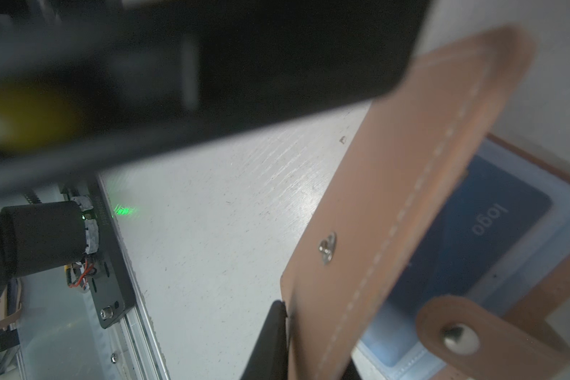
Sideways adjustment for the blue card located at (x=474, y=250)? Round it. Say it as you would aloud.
Right: eight centimetres.
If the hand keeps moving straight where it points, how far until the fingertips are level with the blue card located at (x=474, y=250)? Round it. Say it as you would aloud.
One centimetre.
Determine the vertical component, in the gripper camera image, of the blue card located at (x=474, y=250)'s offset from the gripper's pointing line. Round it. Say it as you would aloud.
Up: two centimetres.
